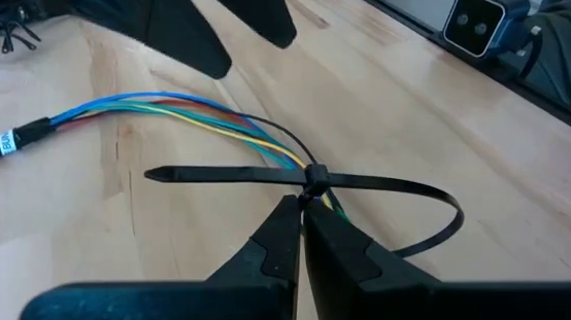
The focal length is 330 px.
what is distance of the point at (555, 180) to the camera
[cm] Digits only.
22.3
Find the distance between the point at (518, 238) and the camera. [cm] Digits only.
19.8
Kindly provide the distance between the point at (118, 93) and the point at (518, 238). [cm] Digits only.
32.1
Could you work out the distance between the point at (65, 82) and the point at (555, 180)? [cm] Digits only.
40.6
